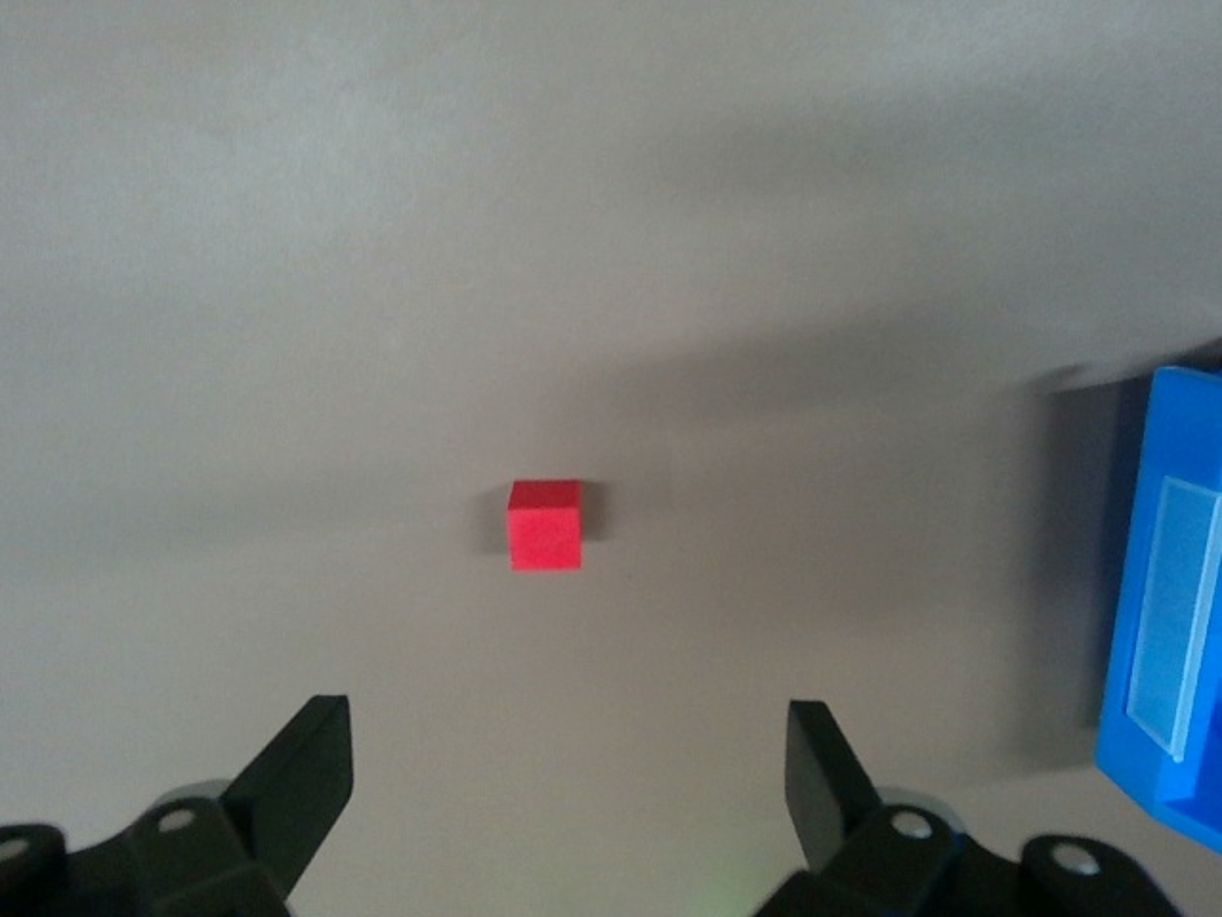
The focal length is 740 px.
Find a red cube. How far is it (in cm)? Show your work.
Location: (545, 526)
Edge pixels: (506, 527), (581, 527)
Span in the image = 581 - 506 = 75 px
Real span: about 3.5 cm
Depth = focal length * real span / span in the image = 740 * 3.5 / 75 = 34.5 cm
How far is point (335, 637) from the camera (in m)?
0.411
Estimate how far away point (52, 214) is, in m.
0.323
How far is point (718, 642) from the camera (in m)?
0.416
